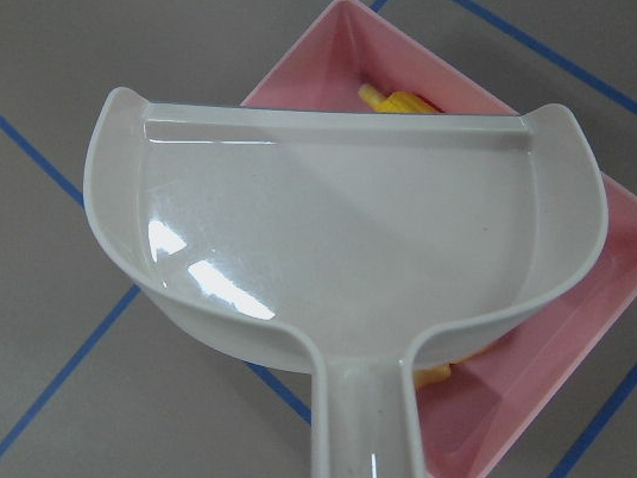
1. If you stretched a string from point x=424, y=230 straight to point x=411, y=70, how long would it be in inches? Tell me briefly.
Point x=424, y=230 and point x=411, y=70 sit about 10.2 in from each other.
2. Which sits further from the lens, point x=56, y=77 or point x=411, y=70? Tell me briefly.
Comparing how far point x=411, y=70 and point x=56, y=77 are from the camera, the farther is point x=56, y=77.
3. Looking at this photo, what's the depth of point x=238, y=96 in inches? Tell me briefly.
Relative to the camera, point x=238, y=96 sits at a depth of 22.9 in.
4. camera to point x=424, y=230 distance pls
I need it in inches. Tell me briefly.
From the viewpoint of this photo, point x=424, y=230 is 10.7 in away.
